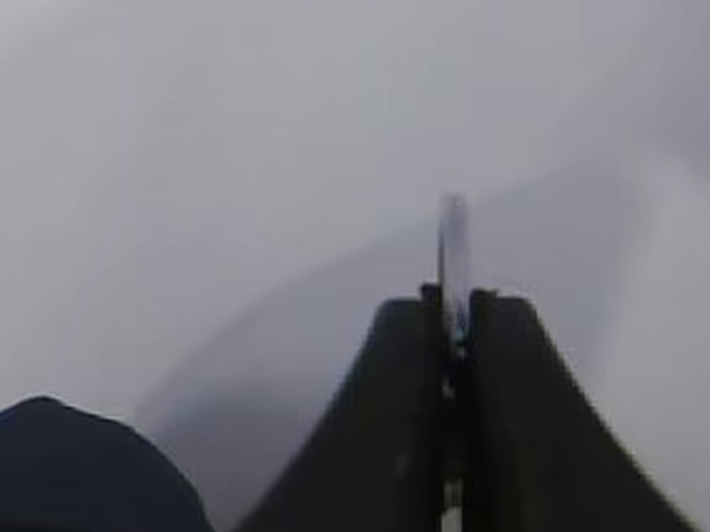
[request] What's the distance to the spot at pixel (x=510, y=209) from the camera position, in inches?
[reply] 10.3 in
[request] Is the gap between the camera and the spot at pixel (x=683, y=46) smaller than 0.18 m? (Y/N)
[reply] N
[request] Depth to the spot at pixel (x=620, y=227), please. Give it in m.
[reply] 0.249 m
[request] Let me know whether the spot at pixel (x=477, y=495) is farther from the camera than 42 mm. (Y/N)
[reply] Y
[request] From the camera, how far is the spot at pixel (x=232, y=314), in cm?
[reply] 28.7 cm
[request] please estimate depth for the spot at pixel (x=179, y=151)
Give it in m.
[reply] 0.304 m
